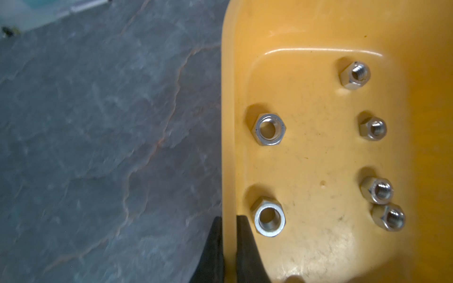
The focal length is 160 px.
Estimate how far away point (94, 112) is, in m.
0.14
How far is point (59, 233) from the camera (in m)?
0.13
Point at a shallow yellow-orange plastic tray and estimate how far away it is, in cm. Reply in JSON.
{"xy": [290, 42], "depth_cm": 13.3}
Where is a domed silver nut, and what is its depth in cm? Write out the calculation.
Pixel: (268, 214)
Edges: (253, 220), (283, 212)
Size in pixels = √((283 - 253)² + (220 - 212)²) = 31 px
True size ≈ 2.3 cm
Distance = focal length · true size / size in pixels = 160 · 2.3 / 31 = 11.9 cm
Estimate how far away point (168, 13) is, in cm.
14.4
